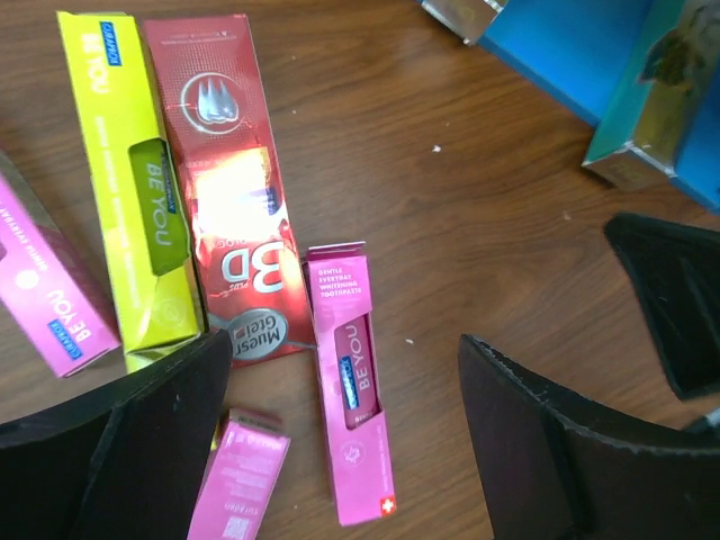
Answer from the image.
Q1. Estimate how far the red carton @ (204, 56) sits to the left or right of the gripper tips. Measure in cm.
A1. 8.1 to the left

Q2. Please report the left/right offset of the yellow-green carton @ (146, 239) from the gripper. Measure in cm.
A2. 9.0 to the left

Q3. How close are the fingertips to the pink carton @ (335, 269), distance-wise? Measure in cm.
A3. 11.9

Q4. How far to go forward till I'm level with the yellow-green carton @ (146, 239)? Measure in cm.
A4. 6.1

